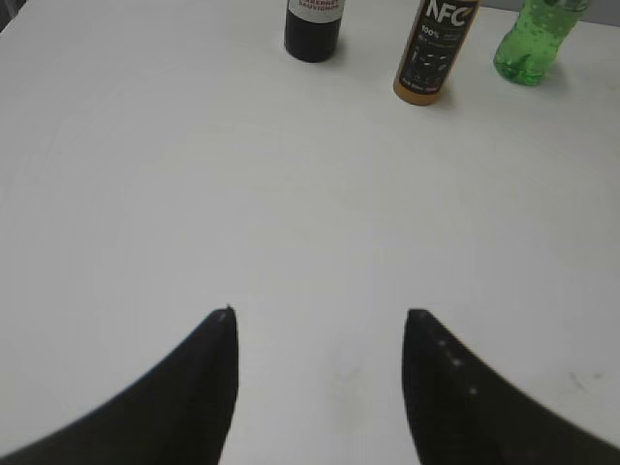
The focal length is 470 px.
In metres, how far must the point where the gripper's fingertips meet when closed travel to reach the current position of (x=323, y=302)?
0.247

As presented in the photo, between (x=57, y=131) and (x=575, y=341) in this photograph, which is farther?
(x=57, y=131)

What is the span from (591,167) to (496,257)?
0.167 meters

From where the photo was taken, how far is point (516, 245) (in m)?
0.412

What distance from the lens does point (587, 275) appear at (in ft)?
1.310

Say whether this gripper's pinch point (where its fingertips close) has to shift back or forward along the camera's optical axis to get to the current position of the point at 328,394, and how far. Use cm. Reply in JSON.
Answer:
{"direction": "forward", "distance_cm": 20.4}

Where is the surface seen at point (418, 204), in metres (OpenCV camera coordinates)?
(0.095, -0.012, 0.431)

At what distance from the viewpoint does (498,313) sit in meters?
0.372

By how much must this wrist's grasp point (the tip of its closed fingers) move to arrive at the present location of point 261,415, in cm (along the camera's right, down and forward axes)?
(-3.6, 9.6, 19.3)

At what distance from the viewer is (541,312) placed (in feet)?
1.230

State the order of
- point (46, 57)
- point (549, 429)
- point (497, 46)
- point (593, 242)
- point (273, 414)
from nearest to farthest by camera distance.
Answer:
point (549, 429) < point (273, 414) < point (593, 242) < point (46, 57) < point (497, 46)

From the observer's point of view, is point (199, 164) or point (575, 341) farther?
point (199, 164)

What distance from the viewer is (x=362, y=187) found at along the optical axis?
0.439 meters

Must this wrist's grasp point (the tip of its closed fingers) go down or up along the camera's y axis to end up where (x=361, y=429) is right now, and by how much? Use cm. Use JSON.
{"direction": "down", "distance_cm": 10.6}

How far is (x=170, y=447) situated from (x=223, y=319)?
4.0 centimetres

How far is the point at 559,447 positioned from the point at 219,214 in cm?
36.3

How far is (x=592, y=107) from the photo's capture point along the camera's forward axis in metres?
0.536

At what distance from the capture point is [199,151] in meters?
0.449

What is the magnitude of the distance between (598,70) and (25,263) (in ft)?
2.096

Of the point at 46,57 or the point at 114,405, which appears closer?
the point at 114,405

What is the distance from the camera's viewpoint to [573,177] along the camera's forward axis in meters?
0.467

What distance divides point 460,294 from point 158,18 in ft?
1.532

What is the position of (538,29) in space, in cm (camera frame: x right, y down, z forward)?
(23.6, -19.8, 50.3)

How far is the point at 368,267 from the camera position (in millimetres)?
387

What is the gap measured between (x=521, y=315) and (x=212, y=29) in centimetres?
45.5

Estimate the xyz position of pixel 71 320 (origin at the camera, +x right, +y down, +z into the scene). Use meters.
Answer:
(-0.172, 0.072, 0.341)

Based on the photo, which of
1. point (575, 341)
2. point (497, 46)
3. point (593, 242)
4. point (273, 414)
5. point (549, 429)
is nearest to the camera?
point (549, 429)
